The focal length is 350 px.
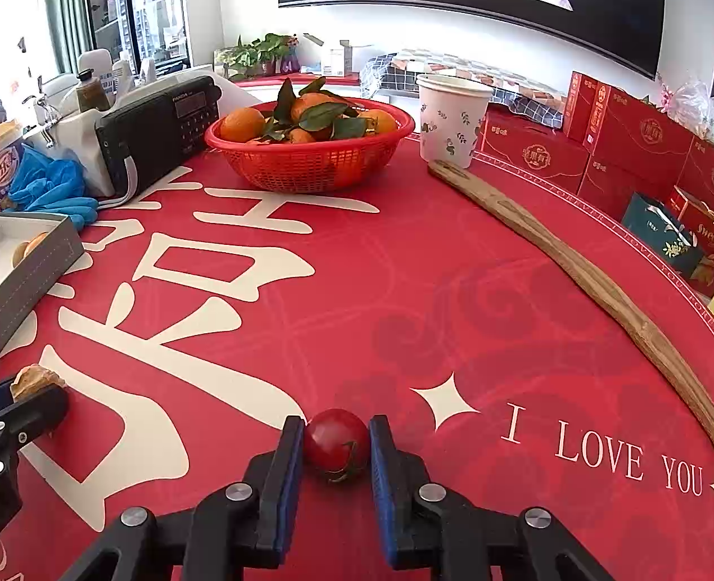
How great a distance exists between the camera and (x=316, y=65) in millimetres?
1574

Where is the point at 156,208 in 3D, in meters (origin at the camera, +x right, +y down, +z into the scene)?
(-0.171, -0.077, 0.259)

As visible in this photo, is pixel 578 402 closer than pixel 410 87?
Yes

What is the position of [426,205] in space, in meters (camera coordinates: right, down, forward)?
(0.053, -0.065, 0.255)

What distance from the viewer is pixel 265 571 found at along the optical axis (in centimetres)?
8.4

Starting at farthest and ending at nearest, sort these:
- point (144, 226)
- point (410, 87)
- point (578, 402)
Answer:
point (410, 87), point (144, 226), point (578, 402)

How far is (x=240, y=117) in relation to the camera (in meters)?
0.250

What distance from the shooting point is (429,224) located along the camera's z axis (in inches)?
9.30

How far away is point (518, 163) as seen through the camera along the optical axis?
3.741 ft

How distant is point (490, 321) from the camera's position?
171 mm

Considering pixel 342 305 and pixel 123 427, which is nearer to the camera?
pixel 123 427

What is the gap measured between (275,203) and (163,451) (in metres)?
0.192

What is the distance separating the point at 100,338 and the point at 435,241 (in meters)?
0.213

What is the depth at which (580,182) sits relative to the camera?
1076 mm

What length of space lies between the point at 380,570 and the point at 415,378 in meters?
0.081

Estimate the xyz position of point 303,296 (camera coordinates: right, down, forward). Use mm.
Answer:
(-28, 3, 180)

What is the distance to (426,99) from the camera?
0.918 ft

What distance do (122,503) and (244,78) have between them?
2.056m

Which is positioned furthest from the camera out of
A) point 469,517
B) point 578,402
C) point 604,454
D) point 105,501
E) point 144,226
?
point 144,226

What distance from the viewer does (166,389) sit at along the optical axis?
5.31 inches

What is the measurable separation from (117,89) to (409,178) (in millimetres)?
306

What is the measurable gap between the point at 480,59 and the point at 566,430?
1.823 metres
